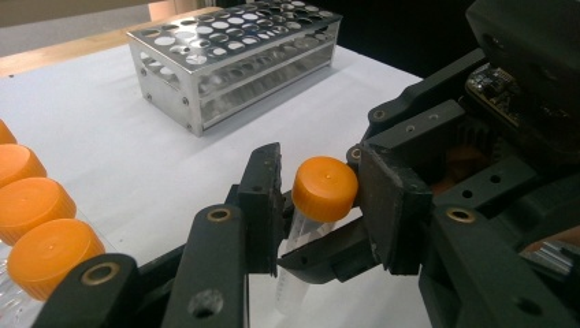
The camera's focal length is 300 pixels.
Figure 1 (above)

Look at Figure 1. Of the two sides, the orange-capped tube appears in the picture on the left.
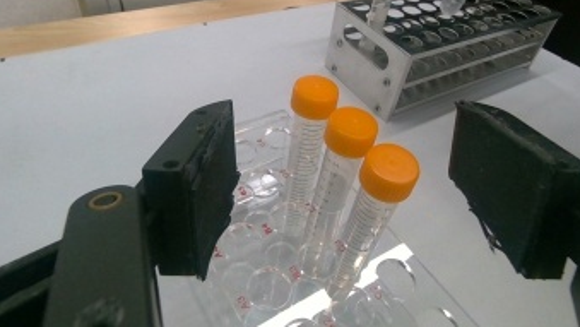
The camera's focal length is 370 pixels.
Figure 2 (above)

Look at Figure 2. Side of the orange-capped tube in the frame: right.
